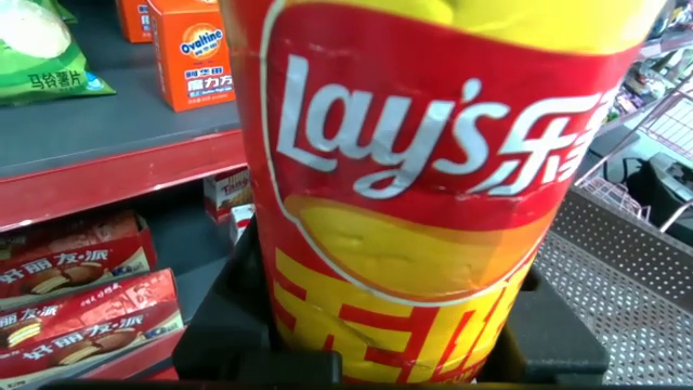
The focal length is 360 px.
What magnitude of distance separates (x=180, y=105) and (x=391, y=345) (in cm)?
36.5

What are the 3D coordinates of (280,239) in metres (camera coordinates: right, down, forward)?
(-0.011, 0.008, 0.063)

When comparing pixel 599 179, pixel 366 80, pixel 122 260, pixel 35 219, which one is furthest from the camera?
pixel 599 179

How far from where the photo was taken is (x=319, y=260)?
6.0 cm

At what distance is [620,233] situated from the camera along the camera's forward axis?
20.26 inches

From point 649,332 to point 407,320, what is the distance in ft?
2.006

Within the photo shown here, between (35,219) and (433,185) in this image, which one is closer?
(433,185)

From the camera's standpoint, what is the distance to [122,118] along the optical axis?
13.44 inches

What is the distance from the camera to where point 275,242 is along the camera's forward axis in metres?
0.065

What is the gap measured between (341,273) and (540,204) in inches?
1.31

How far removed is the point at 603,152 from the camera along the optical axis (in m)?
1.811

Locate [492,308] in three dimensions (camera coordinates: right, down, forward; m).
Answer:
(0.027, 0.021, 0.065)

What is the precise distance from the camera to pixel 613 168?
198.8 cm

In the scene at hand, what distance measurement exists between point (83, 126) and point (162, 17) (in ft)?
0.411

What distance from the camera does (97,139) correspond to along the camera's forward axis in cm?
31.7

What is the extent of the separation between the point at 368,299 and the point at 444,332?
1.6 centimetres

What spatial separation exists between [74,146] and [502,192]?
364mm

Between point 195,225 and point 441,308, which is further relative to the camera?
point 195,225

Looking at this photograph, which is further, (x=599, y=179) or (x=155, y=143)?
(x=599, y=179)

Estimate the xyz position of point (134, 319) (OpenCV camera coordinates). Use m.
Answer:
(-0.325, 0.193, 0.549)

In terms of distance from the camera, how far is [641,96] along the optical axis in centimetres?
172.0

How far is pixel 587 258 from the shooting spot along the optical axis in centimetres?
54.3

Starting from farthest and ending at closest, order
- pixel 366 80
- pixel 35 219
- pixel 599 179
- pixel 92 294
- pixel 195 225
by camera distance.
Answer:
pixel 599 179 → pixel 195 225 → pixel 92 294 → pixel 35 219 → pixel 366 80
